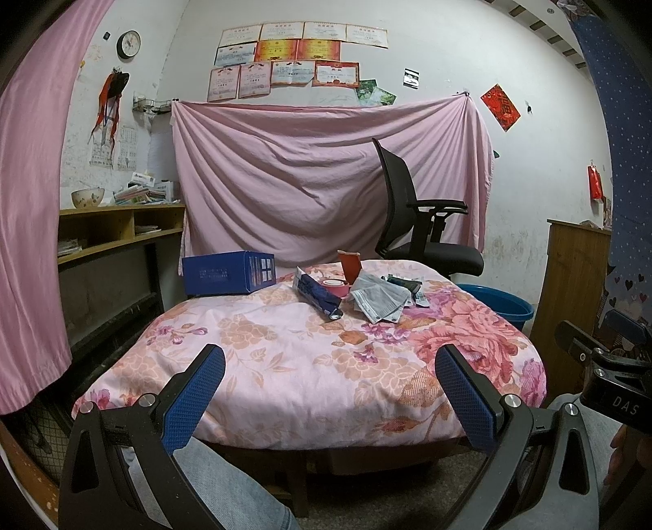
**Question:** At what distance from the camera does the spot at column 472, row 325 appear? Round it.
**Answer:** 31 cm

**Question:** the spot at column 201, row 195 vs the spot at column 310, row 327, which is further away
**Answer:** The spot at column 201, row 195

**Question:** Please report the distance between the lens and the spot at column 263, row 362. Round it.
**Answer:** 25 cm

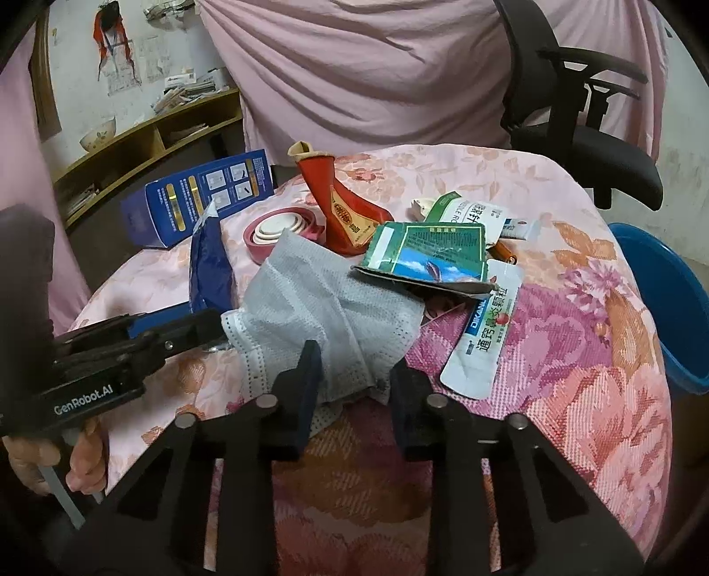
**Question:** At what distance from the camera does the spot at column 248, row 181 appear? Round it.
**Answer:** 33 cm

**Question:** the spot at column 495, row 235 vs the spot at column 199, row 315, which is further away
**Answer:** The spot at column 495, row 235

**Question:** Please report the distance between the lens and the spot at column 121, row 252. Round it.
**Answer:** 64 cm

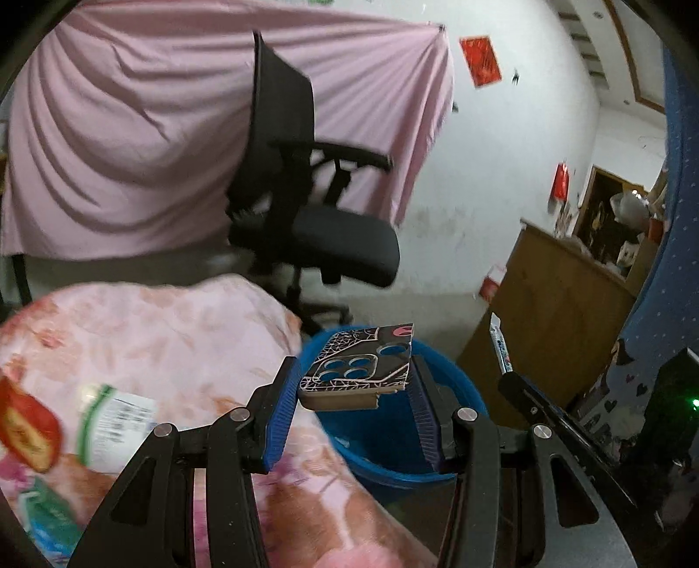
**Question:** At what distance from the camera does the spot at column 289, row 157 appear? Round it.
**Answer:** 43 cm

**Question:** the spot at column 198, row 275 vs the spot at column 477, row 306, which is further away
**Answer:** The spot at column 477, row 306

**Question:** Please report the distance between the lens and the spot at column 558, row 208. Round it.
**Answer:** 219 cm

